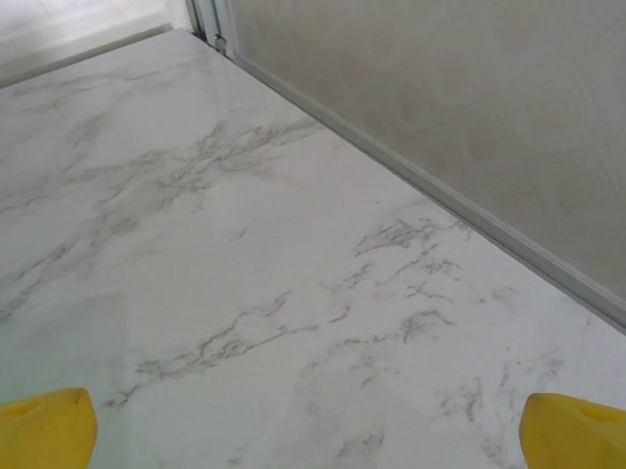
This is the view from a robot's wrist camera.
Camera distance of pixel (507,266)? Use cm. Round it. 23 centimeters
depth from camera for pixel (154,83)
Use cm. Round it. 38 centimeters
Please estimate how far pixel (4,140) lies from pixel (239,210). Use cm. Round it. 21 centimeters
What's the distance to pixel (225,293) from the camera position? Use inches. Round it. 9 inches
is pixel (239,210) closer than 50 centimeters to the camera yes
